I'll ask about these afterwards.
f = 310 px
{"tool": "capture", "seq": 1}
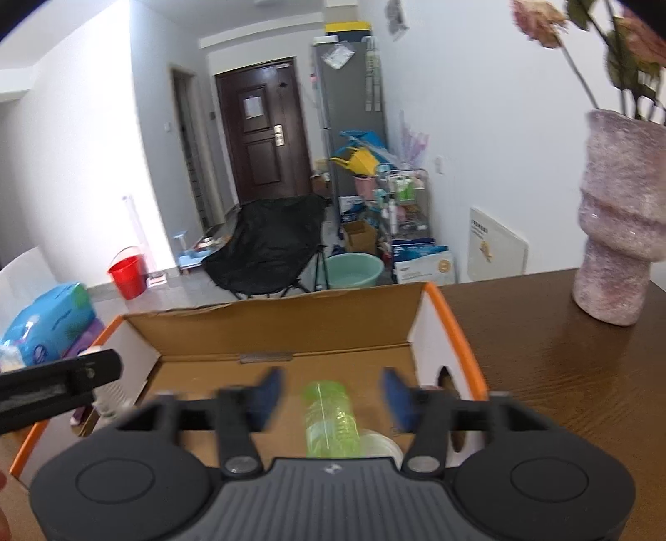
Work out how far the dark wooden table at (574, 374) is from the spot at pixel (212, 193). Best guess: 3.89 meters.
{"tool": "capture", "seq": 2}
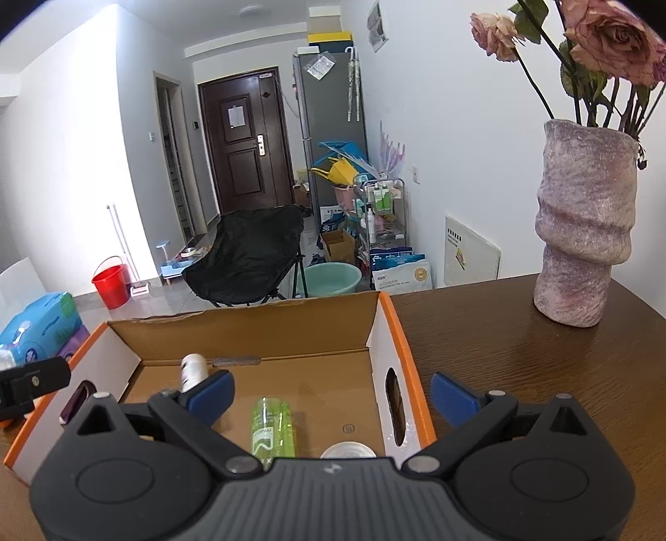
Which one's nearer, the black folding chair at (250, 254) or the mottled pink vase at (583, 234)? It's the mottled pink vase.
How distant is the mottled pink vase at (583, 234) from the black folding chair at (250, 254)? Just about 1.43 meters.
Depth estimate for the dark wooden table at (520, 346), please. Close to 0.29 meters.
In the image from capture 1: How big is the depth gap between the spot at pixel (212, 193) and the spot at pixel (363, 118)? The gap is 1.07 meters.
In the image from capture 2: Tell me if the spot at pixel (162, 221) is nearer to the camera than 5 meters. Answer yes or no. Yes
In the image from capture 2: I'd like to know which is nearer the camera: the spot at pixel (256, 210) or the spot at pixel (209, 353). The spot at pixel (209, 353) is nearer.
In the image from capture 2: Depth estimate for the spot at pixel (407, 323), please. The depth is 0.36 meters.
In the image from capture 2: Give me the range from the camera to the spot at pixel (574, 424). 0.06 meters.
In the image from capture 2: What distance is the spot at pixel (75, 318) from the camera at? Around 0.30 meters.
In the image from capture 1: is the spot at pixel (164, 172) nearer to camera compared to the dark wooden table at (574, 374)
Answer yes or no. No
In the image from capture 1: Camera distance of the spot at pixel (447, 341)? Around 0.20 meters.
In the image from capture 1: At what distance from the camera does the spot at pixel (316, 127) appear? Close to 3.82 meters.
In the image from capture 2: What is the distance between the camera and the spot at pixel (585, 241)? Looks like 0.24 meters.
